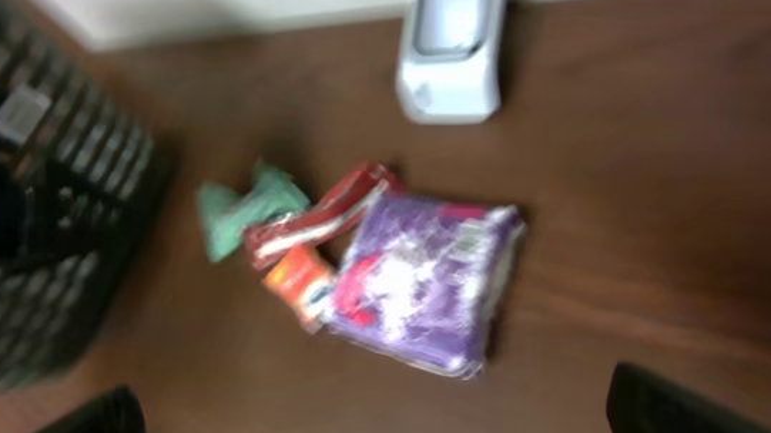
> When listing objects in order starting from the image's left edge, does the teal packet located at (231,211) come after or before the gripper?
before
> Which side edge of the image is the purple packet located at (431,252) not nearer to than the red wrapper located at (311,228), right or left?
left
